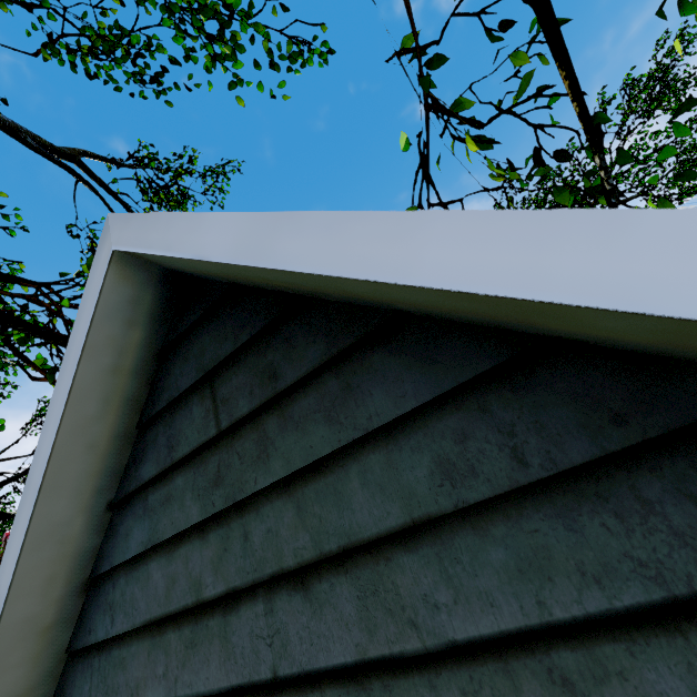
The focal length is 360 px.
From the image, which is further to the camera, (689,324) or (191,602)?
(191,602)

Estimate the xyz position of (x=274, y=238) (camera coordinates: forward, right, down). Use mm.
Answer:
(861, -180, -268)

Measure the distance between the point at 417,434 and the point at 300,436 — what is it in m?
0.38

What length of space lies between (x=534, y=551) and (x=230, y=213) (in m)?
1.09

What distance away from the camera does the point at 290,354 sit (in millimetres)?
1177

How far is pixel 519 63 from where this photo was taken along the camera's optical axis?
275cm

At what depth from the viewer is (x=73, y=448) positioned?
1.44 metres

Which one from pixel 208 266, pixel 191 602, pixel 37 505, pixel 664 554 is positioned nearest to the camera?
pixel 664 554

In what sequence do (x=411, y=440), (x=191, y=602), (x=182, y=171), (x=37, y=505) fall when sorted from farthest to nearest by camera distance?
1. (x=182, y=171)
2. (x=37, y=505)
3. (x=191, y=602)
4. (x=411, y=440)

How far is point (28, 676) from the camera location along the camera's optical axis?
1539 mm

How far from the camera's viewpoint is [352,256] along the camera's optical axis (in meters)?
0.72

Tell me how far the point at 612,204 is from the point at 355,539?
1.96 meters

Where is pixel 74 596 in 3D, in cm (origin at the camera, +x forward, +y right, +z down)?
(160, -124, 112)

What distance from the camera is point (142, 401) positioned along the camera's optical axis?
1605mm

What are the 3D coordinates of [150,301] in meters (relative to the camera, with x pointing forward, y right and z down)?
(1.51, -0.85, -0.20)

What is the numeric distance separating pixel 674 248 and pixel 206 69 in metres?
6.36

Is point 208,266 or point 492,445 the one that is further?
point 208,266

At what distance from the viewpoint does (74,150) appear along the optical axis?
7254mm

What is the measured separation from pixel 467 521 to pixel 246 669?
0.85 meters

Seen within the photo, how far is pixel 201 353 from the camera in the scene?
4.72 feet

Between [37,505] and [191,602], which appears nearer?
[191,602]

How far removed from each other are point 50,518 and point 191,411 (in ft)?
2.38

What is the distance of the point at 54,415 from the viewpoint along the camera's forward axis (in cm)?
140
